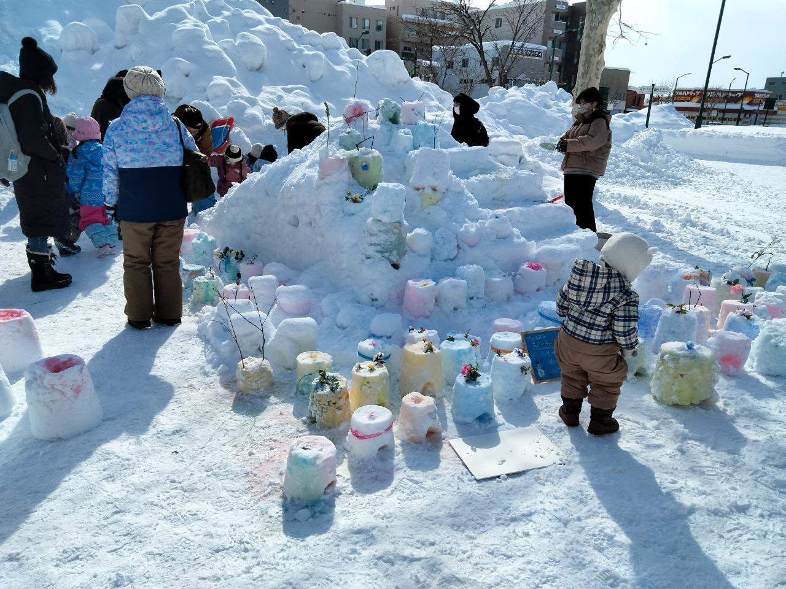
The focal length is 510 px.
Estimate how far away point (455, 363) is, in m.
3.332
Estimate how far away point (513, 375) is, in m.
3.174
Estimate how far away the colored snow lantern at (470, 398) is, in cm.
292.2
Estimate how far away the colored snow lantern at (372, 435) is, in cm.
256.2
